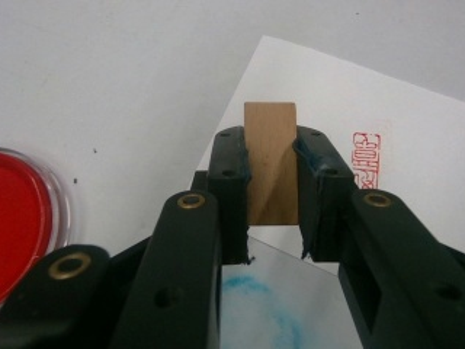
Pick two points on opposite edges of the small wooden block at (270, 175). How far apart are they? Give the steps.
Physical size ≈ 3.9 cm
Edges: (269, 103), (272, 224)
Size in pixels = sqrt((272 - 269)^2 + (224 - 103)^2) = 121 px
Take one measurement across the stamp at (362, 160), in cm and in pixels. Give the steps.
Physical size ≈ 1.3 cm
Edges: (352, 160), (379, 160)
Size in pixels = 379 - 352 = 27 px
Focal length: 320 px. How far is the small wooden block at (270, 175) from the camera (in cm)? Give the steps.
Distance = focal length * physical size / size in pixels = 320 * 3.9 / 121 = 10.3 cm
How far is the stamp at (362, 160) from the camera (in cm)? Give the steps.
Distance = focal length * physical size / size in pixels = 320 * 1.3 / 27 = 15.4 cm
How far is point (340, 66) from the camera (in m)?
0.164
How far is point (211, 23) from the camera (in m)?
0.175
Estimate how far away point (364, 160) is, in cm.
15.3
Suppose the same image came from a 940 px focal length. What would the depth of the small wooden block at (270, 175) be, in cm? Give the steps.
Distance = focal length * physical size / size in pixels = 940 * 3.9 / 121 = 30.3 cm
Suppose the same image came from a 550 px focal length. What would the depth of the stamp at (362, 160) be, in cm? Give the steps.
Distance = focal length * physical size / size in pixels = 550 * 1.3 / 27 = 26.5 cm
